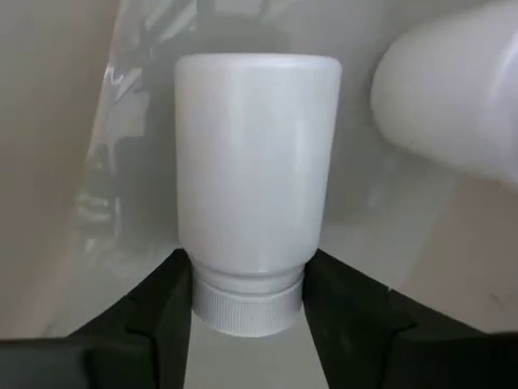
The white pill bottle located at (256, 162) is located 4.1cm from the end effector's fingertips.
